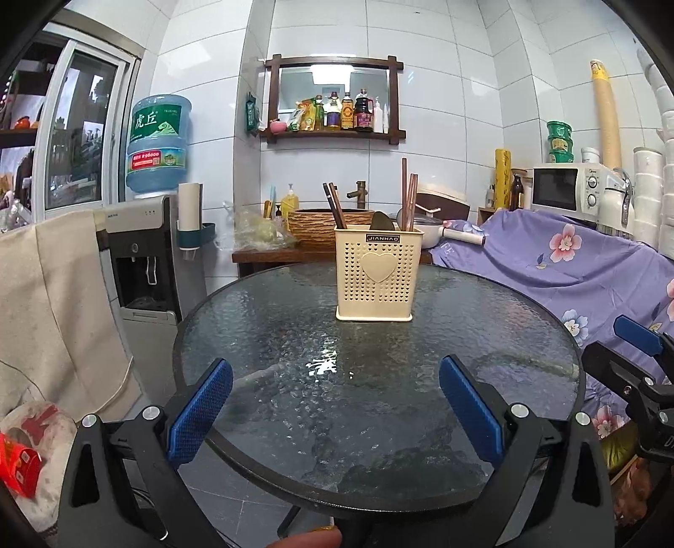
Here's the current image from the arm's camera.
Can the hand, opened 6 cm, get around the cream perforated utensil holder? (Y/N)
N
camera to the cream perforated utensil holder distance pls
Measure in centimetres. Just the number.
41.0
Work out which of the basket and the dark spoon is closer to the camera.
dark spoon
